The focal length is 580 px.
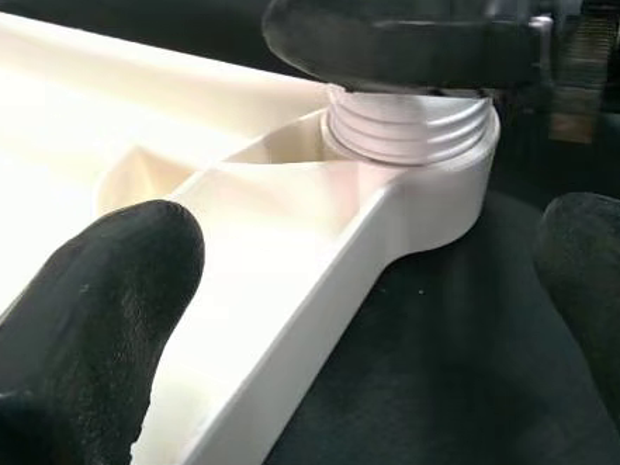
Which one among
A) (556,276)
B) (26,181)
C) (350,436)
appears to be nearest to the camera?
(556,276)

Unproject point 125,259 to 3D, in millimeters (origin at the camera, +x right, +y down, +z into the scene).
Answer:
(-24, 3, 76)

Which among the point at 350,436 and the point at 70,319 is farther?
the point at 350,436

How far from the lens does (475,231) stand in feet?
0.614

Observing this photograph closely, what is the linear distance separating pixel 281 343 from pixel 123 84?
12.5 centimetres

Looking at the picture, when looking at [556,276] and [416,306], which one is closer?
[556,276]

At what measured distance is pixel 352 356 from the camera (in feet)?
0.521

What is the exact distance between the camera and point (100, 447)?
67 mm

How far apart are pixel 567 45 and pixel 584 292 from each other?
51 mm

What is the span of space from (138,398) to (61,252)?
23 millimetres

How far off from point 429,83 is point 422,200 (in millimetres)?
60

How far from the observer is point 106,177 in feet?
0.604

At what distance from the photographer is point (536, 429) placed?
14.0cm

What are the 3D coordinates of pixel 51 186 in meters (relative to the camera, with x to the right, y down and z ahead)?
(-0.090, -0.016, 0.198)

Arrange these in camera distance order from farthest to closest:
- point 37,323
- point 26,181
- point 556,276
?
point 26,181
point 556,276
point 37,323

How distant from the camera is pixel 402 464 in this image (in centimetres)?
13.8

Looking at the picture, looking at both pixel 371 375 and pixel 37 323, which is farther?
pixel 371 375

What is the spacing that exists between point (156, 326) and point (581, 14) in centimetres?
9.7

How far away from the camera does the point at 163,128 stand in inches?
7.82

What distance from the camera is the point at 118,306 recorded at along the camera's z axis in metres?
0.072

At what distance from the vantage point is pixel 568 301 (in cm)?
8.7

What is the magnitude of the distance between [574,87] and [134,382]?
9.1 cm

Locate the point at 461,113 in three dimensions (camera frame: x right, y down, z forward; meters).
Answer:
(0.040, -0.032, 0.148)
